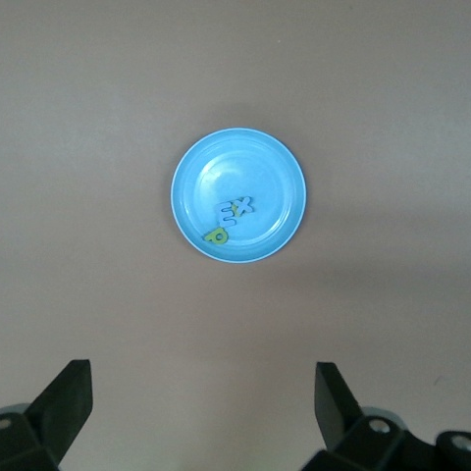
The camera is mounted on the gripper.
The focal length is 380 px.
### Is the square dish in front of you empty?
The dish is actually round, and it has a few small letter-shaped pieces on it.

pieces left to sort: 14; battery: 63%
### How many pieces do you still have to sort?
I still have 14 pieces to sort.

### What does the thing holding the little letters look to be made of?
Shiny plastic

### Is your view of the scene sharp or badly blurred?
Fairly sharp

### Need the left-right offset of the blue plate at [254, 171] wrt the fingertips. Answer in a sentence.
It's 5.2 centimetres to the right.

